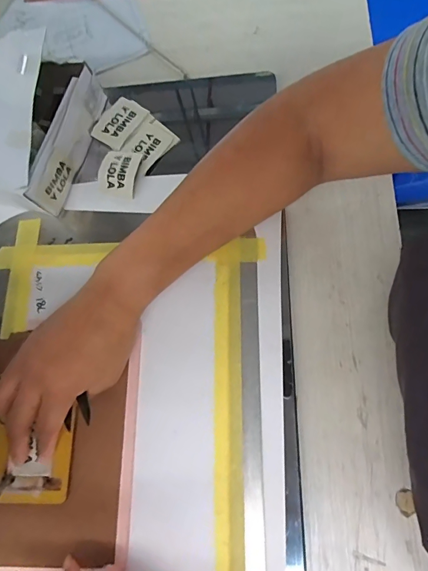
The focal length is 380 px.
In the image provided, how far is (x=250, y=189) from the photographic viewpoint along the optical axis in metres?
0.306

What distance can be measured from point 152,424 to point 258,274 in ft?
0.538

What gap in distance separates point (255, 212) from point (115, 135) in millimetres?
202

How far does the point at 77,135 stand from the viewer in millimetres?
402

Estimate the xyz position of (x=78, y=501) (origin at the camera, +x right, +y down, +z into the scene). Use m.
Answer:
(-0.115, 0.184, 0.337)

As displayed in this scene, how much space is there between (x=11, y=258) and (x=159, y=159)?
18.4 cm

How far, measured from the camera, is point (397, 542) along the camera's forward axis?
302 mm

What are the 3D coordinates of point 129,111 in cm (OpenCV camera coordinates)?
(-9.3, -19.4, 42.5)

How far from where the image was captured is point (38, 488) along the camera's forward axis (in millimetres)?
337

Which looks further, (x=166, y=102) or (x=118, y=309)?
(x=166, y=102)

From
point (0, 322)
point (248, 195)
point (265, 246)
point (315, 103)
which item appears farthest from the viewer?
point (0, 322)

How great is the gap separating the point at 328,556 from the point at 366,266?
25.2 cm

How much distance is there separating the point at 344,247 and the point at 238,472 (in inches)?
8.98

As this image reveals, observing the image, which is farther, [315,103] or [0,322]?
[0,322]

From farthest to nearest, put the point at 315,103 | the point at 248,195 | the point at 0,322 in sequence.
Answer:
the point at 0,322 > the point at 248,195 > the point at 315,103

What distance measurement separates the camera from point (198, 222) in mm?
314

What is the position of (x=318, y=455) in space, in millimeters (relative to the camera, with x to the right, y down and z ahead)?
(91, 147, 327)

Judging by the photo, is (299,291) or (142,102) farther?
(142,102)

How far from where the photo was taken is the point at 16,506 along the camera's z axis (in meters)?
0.335

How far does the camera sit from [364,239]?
0.367 m

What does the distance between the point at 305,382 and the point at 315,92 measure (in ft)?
0.797

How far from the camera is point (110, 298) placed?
315 millimetres

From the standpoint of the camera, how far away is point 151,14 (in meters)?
0.487
